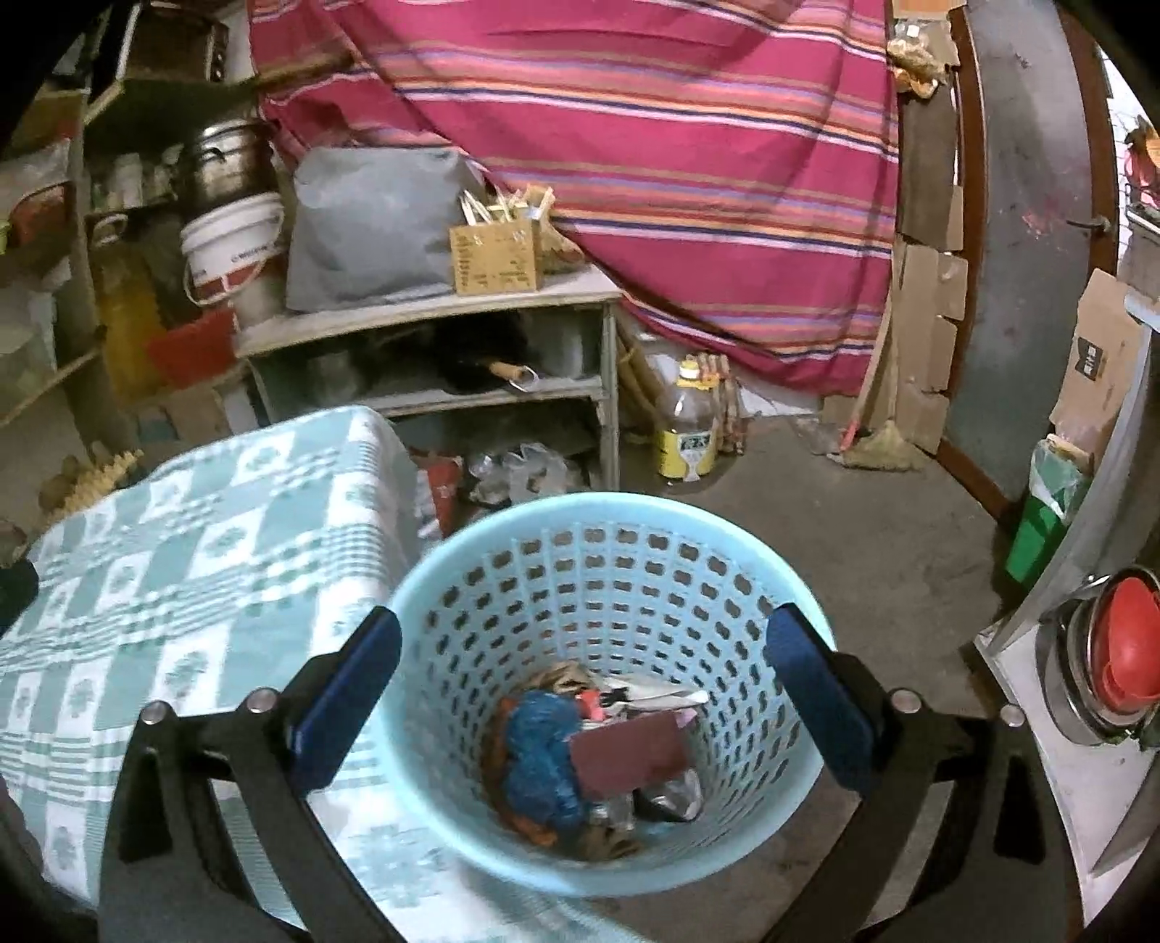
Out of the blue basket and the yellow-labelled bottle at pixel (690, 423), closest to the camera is the blue basket.
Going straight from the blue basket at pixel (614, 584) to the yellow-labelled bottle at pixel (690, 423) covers 79 centimeters.
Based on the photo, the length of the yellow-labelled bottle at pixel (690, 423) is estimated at 32 centimeters.
